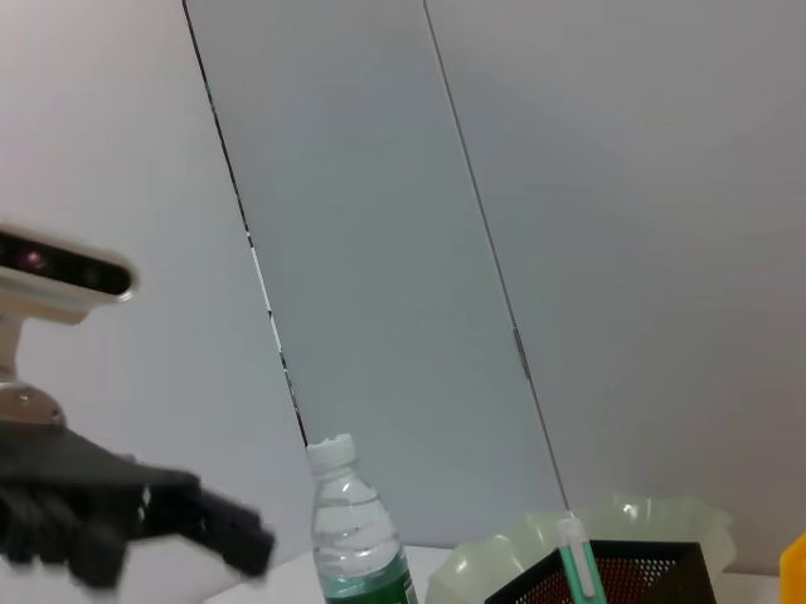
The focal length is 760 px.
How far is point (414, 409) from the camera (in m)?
0.82
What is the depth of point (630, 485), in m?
0.63
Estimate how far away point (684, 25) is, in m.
0.53
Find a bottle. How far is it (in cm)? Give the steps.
Location: (359, 541)
Endpoints: (312, 537), (389, 516)
Size in the image = sqrt((389 - 312)^2 + (537 - 516)^2) = 80 px
Physical size ≈ 5.4 cm
Distance from the camera = focal length * physical size / size in the image = 760 * 5.4 / 80 = 51.3 cm
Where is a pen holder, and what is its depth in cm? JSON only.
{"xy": [624, 573], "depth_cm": 36.9}
